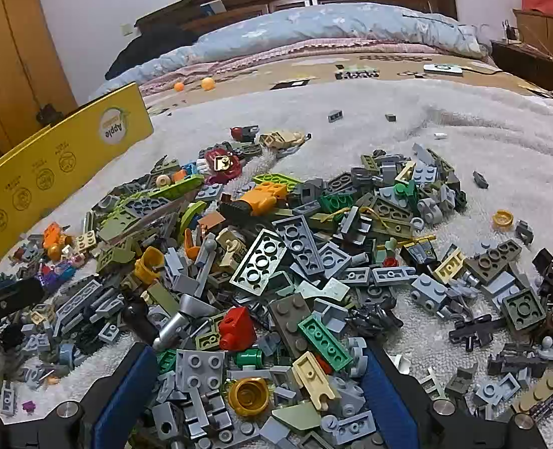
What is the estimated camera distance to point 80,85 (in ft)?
6.97

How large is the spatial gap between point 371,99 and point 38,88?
8.704 feet

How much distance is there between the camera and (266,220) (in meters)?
0.16

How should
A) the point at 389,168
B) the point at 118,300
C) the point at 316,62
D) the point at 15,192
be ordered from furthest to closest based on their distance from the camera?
the point at 316,62, the point at 15,192, the point at 389,168, the point at 118,300

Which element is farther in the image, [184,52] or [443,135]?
[184,52]

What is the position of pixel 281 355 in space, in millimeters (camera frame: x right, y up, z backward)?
(2, -50, -111)

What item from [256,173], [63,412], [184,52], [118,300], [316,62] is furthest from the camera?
[184,52]

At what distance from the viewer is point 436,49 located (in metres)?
0.97

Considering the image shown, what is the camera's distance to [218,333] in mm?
121

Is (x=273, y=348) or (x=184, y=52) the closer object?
(x=273, y=348)

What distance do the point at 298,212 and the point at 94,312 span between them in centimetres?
12.1

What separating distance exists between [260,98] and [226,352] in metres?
0.47

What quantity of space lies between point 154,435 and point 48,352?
9.1cm

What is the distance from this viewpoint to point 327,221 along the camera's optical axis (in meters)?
0.15

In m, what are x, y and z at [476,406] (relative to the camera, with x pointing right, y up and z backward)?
(0.071, -0.059, -0.076)

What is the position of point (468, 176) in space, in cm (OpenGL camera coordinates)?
(13.4, 3.8, -18.5)

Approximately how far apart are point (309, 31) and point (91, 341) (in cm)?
132.7

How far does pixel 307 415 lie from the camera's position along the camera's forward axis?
0.09m

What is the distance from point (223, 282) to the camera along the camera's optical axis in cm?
13.6

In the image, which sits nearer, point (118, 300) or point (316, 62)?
point (118, 300)

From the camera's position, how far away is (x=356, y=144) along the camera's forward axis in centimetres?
25.1

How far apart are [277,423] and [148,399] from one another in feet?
0.15

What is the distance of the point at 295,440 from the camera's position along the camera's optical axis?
0.08 metres
